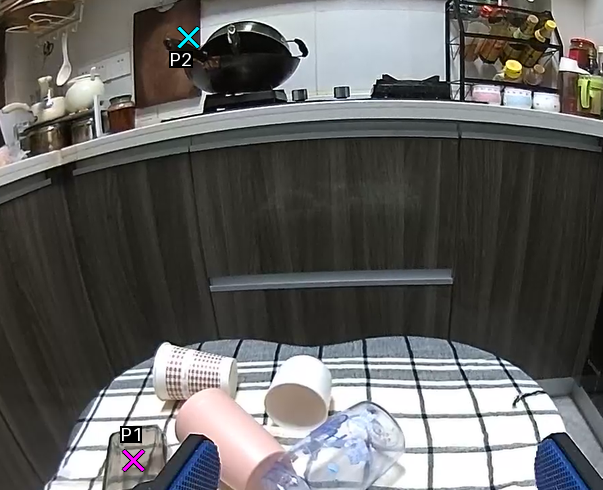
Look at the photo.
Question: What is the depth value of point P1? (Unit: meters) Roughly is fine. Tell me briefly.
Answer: Point P1 appears at a camera distance of 0.32 metres.

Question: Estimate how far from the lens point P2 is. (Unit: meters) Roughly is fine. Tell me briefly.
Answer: The camera sees point P2 at a depth of 1.35 metres.

